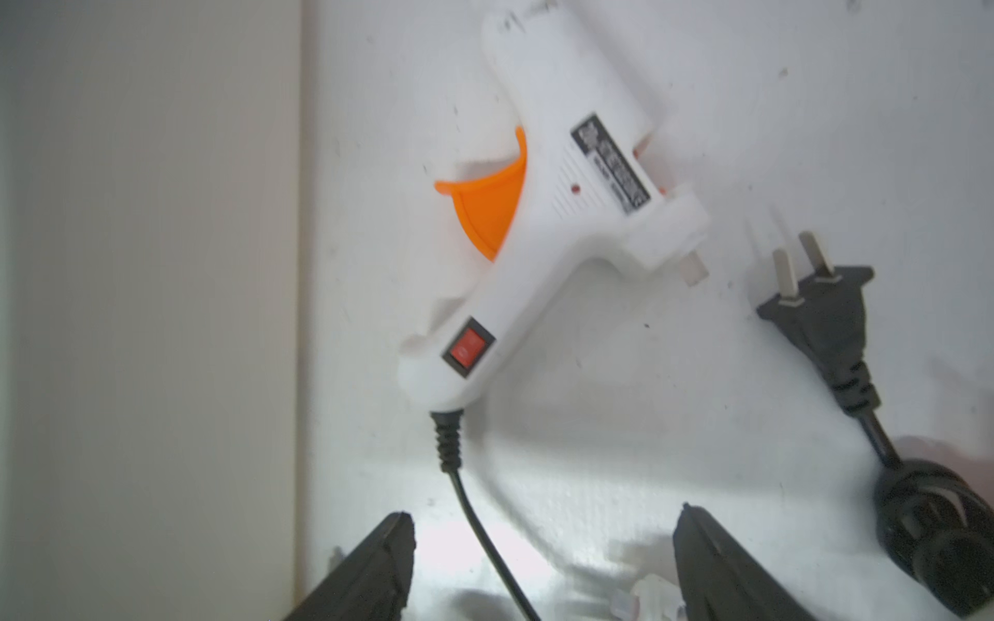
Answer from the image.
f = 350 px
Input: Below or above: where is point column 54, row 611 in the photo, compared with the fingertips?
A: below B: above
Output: A
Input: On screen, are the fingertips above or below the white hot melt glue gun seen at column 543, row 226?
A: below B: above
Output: A
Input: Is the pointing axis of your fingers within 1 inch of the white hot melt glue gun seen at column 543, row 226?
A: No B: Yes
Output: A
